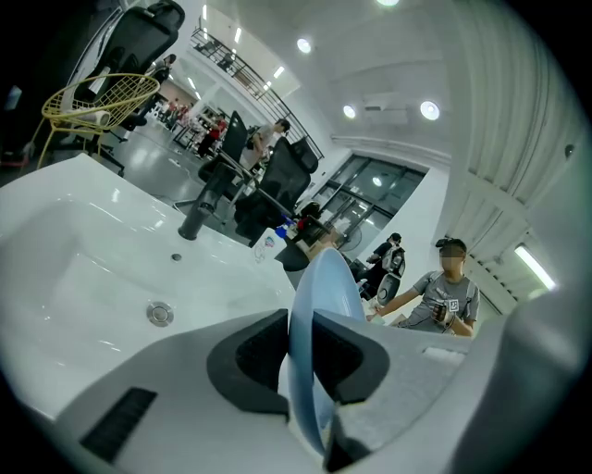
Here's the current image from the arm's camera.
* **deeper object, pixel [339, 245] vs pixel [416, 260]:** pixel [339, 245]
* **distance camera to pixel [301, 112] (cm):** 419
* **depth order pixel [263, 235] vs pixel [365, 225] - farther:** pixel [365, 225]
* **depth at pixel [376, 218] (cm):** 372
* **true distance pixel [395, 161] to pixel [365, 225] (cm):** 253
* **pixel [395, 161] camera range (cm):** 370
